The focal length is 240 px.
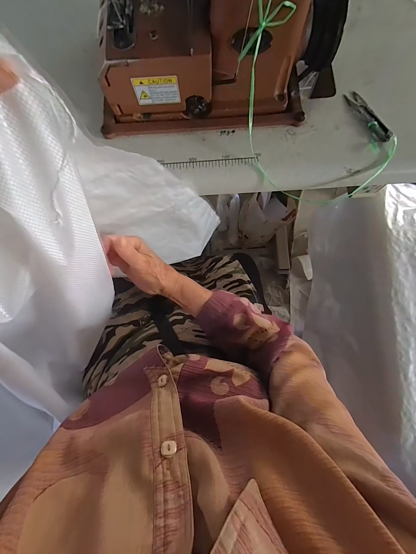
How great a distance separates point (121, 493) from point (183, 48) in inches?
18.42

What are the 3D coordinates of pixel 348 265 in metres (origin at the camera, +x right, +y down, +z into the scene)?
(0.393, -0.033, 0.660)

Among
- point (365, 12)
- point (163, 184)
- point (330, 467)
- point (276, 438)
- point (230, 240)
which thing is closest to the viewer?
point (330, 467)

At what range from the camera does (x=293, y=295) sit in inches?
40.74

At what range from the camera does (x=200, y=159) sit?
375 mm

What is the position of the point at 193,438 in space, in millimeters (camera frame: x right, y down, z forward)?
(-14, 152, 223)

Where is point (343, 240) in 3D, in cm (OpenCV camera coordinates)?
(39.1, -10.5, 68.2)

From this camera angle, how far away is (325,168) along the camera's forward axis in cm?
37.3

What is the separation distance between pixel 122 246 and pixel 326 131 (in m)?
0.358

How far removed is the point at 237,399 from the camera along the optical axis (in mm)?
239

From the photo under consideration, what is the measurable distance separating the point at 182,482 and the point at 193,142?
0.427m

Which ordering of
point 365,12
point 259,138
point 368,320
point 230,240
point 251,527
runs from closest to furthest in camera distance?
1. point 251,527
2. point 259,138
3. point 365,12
4. point 368,320
5. point 230,240

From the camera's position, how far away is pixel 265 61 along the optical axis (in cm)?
32.5

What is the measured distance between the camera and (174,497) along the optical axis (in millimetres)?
183

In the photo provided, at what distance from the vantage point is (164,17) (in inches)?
11.97

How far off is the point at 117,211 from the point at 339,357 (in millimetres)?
623

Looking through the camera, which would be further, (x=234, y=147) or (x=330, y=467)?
(x=234, y=147)

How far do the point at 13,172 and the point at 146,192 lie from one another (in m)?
0.160

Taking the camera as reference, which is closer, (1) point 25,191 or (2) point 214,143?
(1) point 25,191

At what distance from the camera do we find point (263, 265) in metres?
1.068

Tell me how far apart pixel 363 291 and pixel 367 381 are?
0.215 metres

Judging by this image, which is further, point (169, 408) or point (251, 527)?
point (169, 408)

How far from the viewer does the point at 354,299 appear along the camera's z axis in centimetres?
62.9
